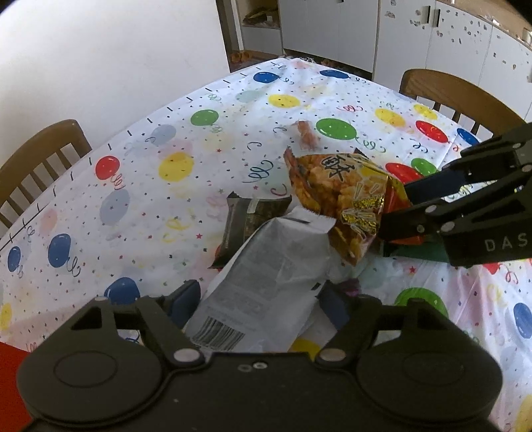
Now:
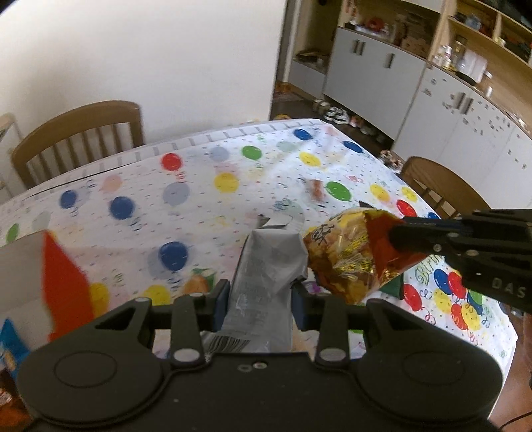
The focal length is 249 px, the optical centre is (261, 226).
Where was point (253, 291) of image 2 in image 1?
moved
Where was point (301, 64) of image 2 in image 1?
[252, 27]
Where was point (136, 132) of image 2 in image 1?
[83, 149]
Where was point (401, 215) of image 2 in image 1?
[429, 139]
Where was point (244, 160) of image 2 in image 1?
[196, 129]
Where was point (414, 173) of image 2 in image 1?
[417, 88]
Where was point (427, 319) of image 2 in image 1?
[509, 279]
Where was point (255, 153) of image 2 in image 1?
[208, 116]
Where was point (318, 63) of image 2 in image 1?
[268, 20]
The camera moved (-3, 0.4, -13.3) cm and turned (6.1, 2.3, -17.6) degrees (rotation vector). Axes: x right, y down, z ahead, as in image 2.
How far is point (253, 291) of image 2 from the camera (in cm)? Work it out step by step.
Same point in image 1: it moved, so can't triangulate
Depth ≈ 13.0 cm
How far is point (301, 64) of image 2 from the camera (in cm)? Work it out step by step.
Same point in image 1: (252, 27)
Lens distortion: too large to triangulate
Depth ≈ 236.1 cm
